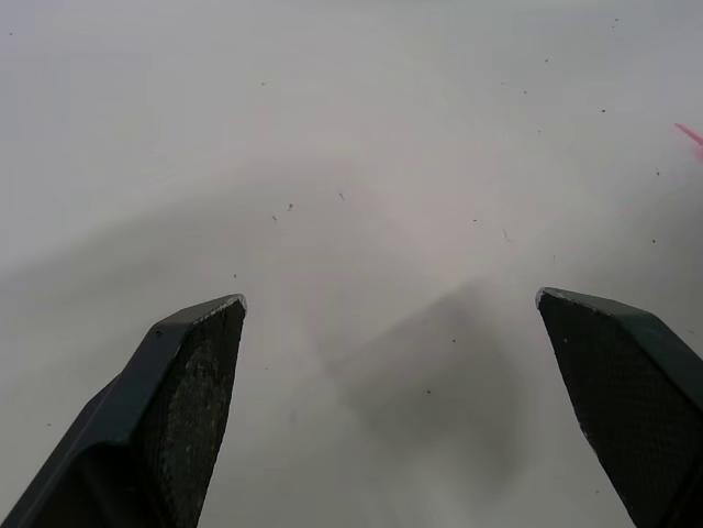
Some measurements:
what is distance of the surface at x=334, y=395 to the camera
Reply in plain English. The estimated depth of the surface at x=334, y=395 from the camera is 4.5 inches.
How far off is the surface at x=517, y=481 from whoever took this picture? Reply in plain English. From where the picture was taken, the surface at x=517, y=481 is about 4.0 inches away.
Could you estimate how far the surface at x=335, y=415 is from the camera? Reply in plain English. The range from the camera to the surface at x=335, y=415 is 4.4 inches.
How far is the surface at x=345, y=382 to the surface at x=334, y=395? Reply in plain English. The straight-line distance between the surface at x=345, y=382 and the surface at x=334, y=395 is 0.2 inches.
